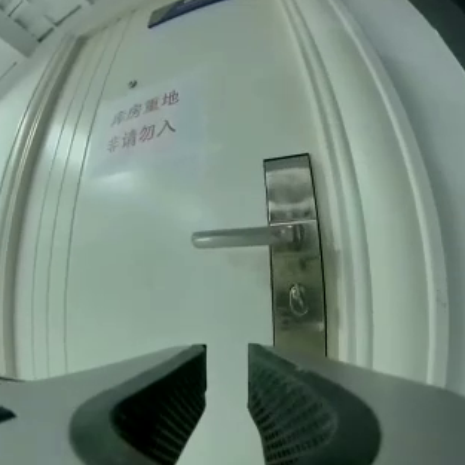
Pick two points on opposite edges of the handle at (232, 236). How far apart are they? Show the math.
Real span: about 13.0 cm
Edge pixels: (192, 237), (302, 235)
Span in the image = sqrt((302 - 192)^2 + (237 - 235)^2) = 110 px
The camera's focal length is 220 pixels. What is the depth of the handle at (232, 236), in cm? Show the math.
Distance from the camera = focal length * real span / span in the image = 220 * 13.0 / 110 = 26.0 cm
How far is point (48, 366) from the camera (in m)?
0.403
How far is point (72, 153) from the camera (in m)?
0.513
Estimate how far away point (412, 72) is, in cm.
25.1
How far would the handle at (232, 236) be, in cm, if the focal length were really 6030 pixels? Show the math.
Distance from the camera = focal length * real span / span in the image = 6030 * 13.0 / 110 = 712.6 cm
